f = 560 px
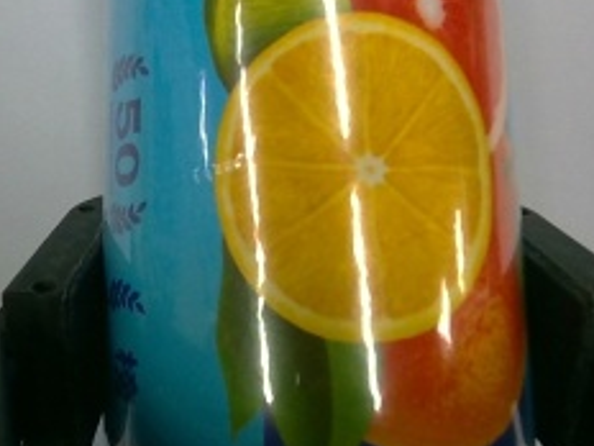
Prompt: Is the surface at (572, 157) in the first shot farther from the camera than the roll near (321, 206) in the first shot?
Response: yes

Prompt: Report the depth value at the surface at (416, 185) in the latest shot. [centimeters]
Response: 6.4

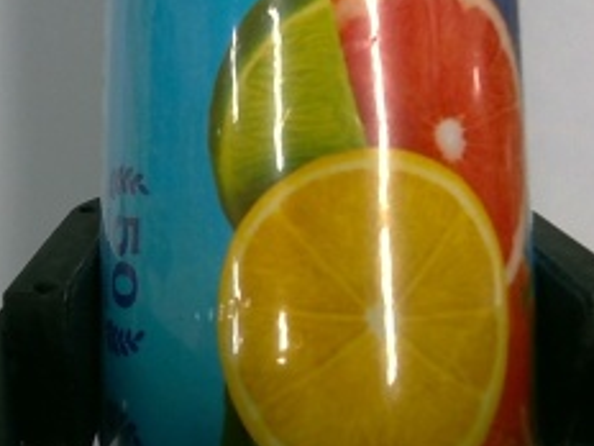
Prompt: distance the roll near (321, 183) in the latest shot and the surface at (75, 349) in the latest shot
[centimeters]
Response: 3.8

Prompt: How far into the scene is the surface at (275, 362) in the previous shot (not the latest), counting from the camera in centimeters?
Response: 6.2

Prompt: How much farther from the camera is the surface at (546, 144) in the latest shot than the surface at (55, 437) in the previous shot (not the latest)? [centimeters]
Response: 21.8

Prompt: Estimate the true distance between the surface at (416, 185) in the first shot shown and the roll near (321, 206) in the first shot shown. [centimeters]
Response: 1.1

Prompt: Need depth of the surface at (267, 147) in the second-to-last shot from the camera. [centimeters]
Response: 6.3

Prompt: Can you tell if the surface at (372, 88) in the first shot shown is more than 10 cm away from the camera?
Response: no

